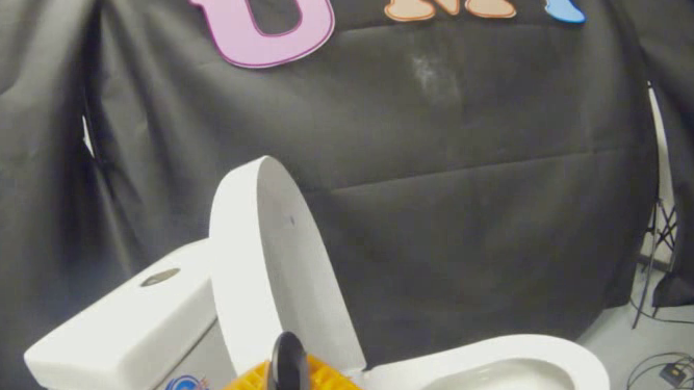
Input: how far away is the spot at pixel x=476, y=21 from the spot at pixel x=173, y=1
Give it in meters.
Output: 0.732 metres.
Input: From this vantage point, how far off is the spot at pixel x=386, y=117? Give it in meters.
Output: 0.712 metres.
Input: Can you tell if the spot at pixel x=476, y=21 is closer to the camera than the spot at pixel x=18, y=233? Return a boolean.
Output: False
Input: How far is the spot at pixel x=106, y=106 from me, looking through this camera? Give it in meters.
Output: 0.621 metres.
